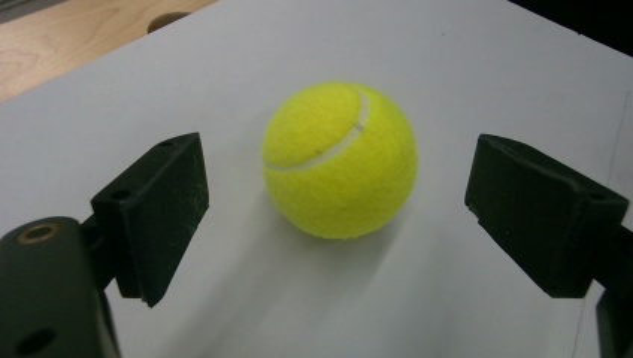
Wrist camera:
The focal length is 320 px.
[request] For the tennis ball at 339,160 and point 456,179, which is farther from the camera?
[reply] point 456,179
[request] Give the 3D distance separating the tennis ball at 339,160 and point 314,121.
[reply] 17mm
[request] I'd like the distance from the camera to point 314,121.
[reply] 115mm
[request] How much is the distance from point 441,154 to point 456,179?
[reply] 19mm
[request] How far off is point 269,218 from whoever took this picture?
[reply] 157mm
